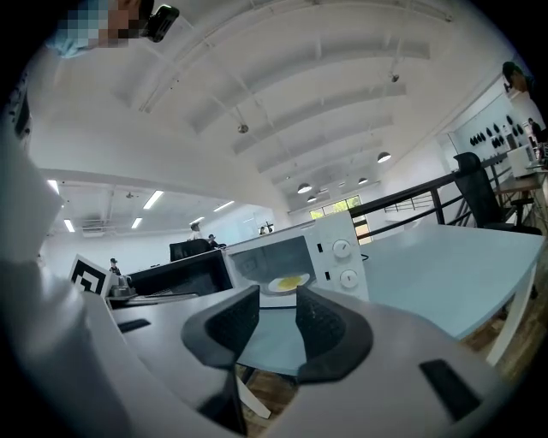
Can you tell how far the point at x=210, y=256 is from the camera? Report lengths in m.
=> I'd estimate 0.391 m.
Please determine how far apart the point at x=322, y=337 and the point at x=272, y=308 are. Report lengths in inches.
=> Approximately 15.9 in.
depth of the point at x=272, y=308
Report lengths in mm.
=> 398 mm, roughly.
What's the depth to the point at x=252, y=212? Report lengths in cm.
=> Somewhere near 558.7 cm.
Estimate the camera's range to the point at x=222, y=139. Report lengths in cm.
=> About 281.3 cm from the camera.
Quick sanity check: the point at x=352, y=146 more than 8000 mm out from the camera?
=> No.
